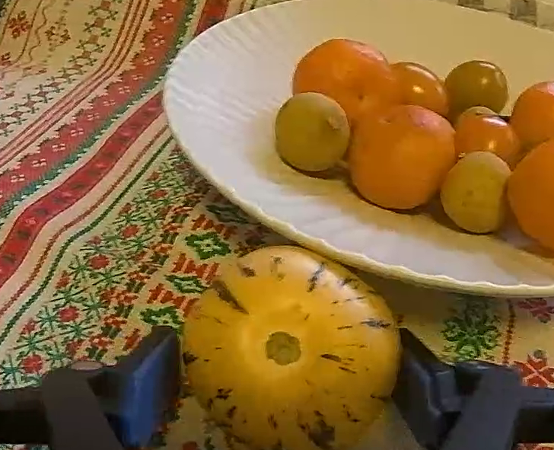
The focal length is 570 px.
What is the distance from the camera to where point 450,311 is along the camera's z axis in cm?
17.7

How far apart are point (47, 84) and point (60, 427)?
0.26 meters

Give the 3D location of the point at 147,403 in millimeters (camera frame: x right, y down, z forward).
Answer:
(-26, 36, 109)

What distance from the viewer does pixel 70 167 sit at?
0.24 meters

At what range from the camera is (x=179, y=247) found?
196 millimetres

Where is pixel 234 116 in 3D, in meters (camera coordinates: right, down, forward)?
(-0.016, -0.040, 0.209)

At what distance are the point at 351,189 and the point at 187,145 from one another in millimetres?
65

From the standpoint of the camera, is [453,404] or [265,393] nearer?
[453,404]

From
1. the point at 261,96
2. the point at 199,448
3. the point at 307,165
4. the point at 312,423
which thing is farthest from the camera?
the point at 261,96

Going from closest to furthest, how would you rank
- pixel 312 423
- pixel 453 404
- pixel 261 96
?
pixel 453 404 < pixel 312 423 < pixel 261 96

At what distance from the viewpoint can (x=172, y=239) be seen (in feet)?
0.65

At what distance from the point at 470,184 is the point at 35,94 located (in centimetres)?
23.0

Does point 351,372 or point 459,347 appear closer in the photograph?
point 351,372

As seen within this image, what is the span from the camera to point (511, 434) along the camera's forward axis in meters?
0.07

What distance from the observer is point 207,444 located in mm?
143

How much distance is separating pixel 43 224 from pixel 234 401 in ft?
0.39

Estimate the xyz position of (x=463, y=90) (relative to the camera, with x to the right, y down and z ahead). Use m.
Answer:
(0.081, -0.058, 0.232)

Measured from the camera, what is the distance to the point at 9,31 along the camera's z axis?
320mm

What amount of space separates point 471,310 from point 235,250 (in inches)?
3.23

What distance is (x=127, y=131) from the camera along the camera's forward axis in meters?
0.26

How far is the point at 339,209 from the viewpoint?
18.0cm

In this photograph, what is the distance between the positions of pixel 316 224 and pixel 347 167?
0.06 meters
